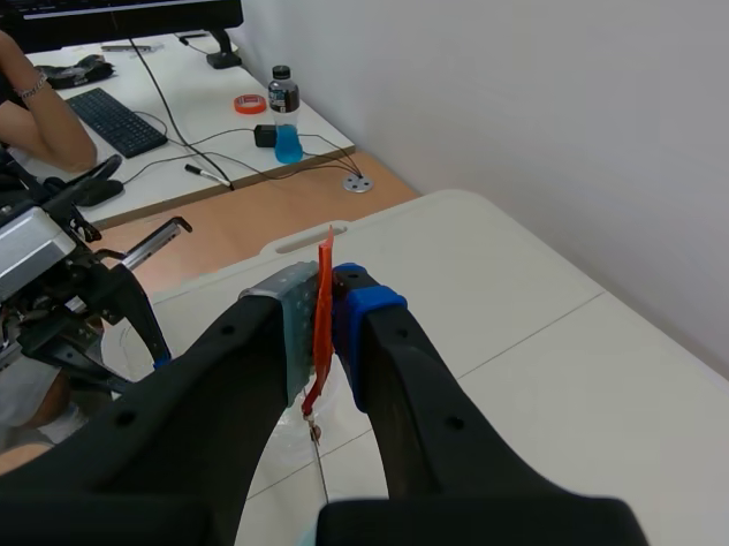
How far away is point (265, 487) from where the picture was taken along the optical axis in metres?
0.383

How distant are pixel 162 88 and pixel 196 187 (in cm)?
57.2

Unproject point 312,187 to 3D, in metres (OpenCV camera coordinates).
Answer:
(-0.123, -0.203, 1.070)

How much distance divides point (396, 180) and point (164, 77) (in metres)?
0.901

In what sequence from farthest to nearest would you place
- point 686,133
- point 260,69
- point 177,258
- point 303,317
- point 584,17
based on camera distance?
point 260,69
point 177,258
point 584,17
point 686,133
point 303,317

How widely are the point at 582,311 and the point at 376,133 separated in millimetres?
740

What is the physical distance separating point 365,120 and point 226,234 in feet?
1.525

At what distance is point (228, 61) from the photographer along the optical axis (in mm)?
1538

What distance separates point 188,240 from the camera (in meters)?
0.922

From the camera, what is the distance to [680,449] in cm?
41.7

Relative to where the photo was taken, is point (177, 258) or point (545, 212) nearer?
point (545, 212)

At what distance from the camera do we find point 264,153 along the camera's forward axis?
1.144m

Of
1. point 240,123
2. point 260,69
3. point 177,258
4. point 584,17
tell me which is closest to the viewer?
point 584,17

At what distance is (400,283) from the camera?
0.558 meters

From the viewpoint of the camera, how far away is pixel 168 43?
1.666 meters

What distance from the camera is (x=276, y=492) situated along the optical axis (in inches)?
14.96

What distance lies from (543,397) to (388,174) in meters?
0.771

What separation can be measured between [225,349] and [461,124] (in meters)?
0.856

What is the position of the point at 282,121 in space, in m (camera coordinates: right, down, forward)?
(-0.195, -0.362, 1.074)

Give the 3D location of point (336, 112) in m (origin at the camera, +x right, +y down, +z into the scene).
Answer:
(-0.076, -0.444, 1.242)

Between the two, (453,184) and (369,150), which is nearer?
(453,184)

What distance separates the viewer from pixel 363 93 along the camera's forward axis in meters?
1.095

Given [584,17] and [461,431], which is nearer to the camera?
[461,431]
